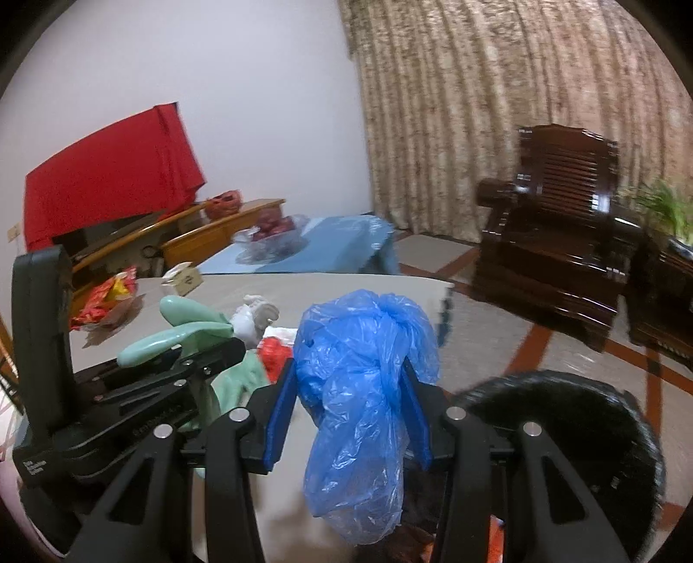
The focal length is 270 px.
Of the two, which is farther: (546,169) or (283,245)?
(546,169)

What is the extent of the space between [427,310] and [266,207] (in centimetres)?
139.6

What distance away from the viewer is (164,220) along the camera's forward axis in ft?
3.685

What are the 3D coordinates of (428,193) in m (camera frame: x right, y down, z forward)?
(0.724, -0.909, 2.166)

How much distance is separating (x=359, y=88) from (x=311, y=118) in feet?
2.482

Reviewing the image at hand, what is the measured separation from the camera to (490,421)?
0.256m

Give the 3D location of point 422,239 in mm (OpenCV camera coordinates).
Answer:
(662, -496, 2254)

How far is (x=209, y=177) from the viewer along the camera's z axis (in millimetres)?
1540

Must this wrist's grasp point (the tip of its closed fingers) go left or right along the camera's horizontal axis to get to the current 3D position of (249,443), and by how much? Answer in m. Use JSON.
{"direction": "left", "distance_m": 0.030}

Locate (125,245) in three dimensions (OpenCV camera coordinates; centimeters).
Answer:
(-143.5, -32.5, 126.0)

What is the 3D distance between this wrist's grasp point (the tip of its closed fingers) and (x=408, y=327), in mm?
37

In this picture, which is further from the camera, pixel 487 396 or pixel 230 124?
pixel 230 124

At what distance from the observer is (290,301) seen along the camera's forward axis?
56.7 centimetres

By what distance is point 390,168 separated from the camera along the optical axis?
2334 mm

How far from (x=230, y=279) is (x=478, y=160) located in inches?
76.98

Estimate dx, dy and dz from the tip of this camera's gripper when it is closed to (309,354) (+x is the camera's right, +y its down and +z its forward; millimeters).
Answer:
(-20, -7, 3)

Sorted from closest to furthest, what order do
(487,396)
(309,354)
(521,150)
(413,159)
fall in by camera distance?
1. (309,354)
2. (487,396)
3. (521,150)
4. (413,159)

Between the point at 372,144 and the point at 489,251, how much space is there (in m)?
1.829

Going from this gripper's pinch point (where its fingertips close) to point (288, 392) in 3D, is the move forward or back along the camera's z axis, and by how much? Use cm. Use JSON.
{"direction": "back", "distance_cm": 3.0}

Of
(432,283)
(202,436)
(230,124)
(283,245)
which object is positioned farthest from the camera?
(230,124)

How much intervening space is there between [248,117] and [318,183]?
2.796 feet

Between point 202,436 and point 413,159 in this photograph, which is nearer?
point 202,436

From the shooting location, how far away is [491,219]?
45.61 inches

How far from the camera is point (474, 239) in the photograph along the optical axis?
204.1cm

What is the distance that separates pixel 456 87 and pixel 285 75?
1.389 m

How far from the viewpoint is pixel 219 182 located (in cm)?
160.4

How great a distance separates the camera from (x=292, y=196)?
6.733 ft
